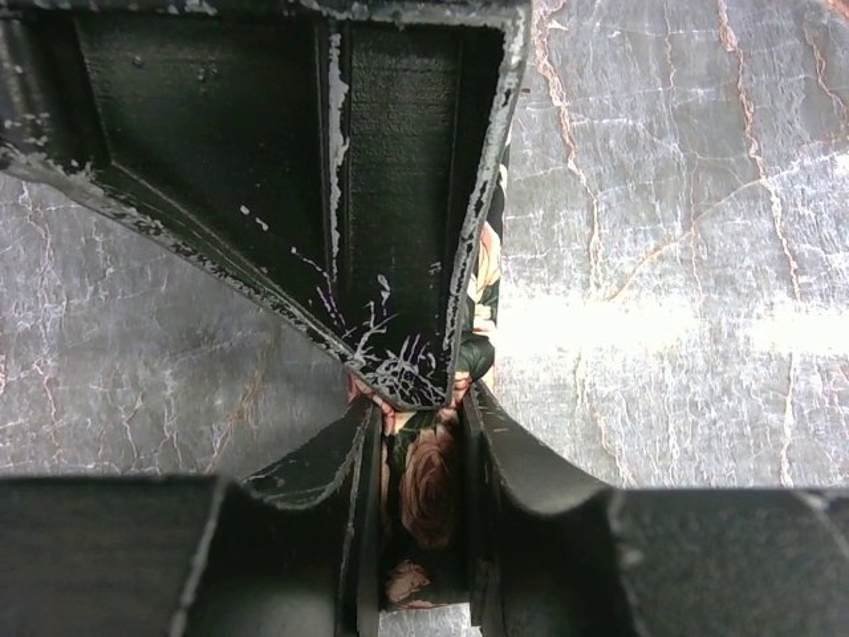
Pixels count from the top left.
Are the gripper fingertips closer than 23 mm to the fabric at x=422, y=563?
no
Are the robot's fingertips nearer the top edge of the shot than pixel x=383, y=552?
yes
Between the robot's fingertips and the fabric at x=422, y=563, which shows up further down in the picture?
the fabric at x=422, y=563
